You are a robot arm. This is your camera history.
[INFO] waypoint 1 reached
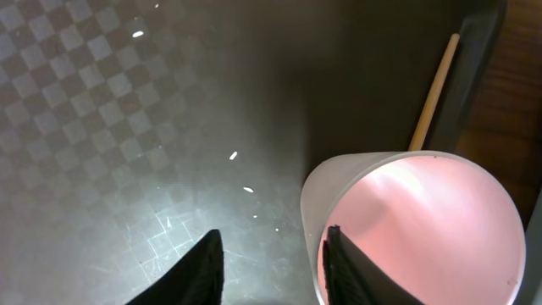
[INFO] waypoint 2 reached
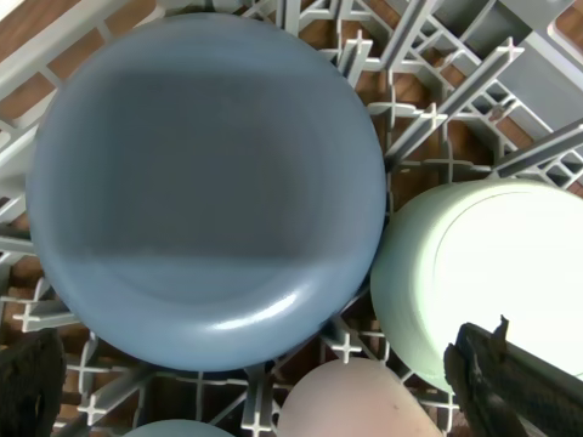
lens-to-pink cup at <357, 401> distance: 18.4 centimeters
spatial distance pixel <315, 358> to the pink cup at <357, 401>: 7.5 centimeters
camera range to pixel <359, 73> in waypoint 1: 17.4 centimeters
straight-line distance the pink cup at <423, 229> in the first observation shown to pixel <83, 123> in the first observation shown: 20.3 centimeters
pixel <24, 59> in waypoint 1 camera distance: 16.3 centimeters
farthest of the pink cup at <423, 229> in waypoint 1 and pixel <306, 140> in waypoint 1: pixel <306, 140> in waypoint 1
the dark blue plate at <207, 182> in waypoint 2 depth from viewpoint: 17.7 centimeters
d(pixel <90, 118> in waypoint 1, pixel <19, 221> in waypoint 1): 7.9 centimeters
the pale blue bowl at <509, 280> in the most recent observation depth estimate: 18.4 centimeters
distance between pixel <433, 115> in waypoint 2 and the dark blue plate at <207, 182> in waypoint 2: 11.1 centimeters
